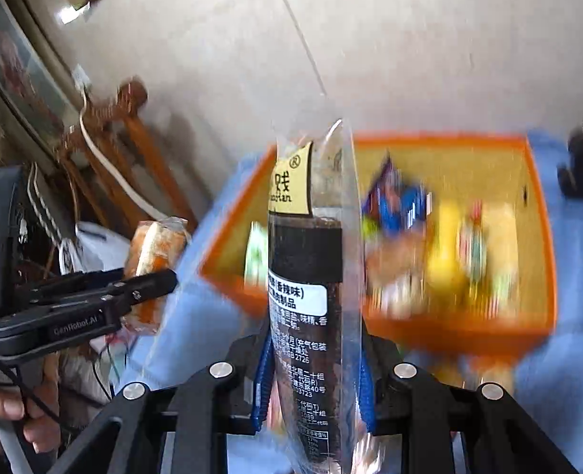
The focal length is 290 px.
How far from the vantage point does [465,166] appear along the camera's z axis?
0.300m

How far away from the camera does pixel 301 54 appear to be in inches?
15.35

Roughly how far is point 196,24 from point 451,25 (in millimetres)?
406

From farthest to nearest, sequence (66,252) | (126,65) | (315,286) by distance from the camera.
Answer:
(66,252)
(126,65)
(315,286)

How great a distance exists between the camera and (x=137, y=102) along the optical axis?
1.390 ft

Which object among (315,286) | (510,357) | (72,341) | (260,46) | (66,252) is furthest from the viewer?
(66,252)

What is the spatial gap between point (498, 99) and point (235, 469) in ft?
1.942

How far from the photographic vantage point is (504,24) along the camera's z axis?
0.216m

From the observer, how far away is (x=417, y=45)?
12.07 inches

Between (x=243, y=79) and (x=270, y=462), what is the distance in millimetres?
575

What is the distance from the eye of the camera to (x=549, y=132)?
0.290 metres

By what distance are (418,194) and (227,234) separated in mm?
230

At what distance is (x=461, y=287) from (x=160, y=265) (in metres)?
0.226

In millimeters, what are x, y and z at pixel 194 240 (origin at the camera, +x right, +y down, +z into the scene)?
(-185, 7, 539)

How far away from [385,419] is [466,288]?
0.170 metres

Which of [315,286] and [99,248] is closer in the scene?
[315,286]

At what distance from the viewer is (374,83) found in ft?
1.265

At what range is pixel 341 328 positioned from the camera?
0.243 feet

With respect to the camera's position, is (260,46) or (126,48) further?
(126,48)

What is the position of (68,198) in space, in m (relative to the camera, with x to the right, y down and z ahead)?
(-1.150, -0.197, 1.173)

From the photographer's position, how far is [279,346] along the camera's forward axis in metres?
0.081

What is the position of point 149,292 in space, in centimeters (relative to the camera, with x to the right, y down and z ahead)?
(-9.4, 3.6, 17.5)
